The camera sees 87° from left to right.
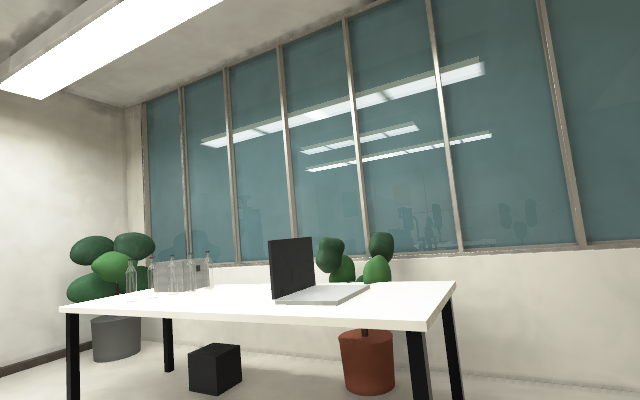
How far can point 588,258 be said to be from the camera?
7.056 feet

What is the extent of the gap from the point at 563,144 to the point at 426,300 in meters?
1.645

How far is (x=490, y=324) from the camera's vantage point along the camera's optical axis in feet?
7.854

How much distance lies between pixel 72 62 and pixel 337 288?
3066 millimetres

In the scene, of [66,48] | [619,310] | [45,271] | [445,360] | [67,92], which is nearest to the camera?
[619,310]

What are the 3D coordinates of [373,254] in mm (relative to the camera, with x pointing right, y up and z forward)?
(382, -389, 2394)

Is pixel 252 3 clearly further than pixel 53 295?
No

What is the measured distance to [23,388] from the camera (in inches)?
116.56

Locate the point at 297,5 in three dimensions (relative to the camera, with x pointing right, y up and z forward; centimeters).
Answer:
(-20.4, 175.9, 303.5)

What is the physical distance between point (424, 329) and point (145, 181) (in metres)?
4.273

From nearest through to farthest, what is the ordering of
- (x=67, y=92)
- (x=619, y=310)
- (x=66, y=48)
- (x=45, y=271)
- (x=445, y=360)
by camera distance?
(x=619, y=310), (x=445, y=360), (x=66, y=48), (x=45, y=271), (x=67, y=92)

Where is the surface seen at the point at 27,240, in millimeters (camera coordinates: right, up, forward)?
(-3212, -445, 3685)

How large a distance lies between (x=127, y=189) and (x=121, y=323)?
198.5 centimetres

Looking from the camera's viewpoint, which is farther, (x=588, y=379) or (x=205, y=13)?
(x=205, y=13)

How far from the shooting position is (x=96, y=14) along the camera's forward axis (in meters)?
2.469

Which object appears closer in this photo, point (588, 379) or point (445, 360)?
point (588, 379)

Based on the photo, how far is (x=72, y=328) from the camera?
7.902ft

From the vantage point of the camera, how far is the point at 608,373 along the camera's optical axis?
2.076 meters

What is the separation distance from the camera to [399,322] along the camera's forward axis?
1.263 meters

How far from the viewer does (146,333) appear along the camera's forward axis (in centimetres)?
416.9

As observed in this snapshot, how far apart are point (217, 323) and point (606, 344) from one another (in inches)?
129.88

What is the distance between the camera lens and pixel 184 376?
2900 mm

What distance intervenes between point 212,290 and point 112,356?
6.163 ft
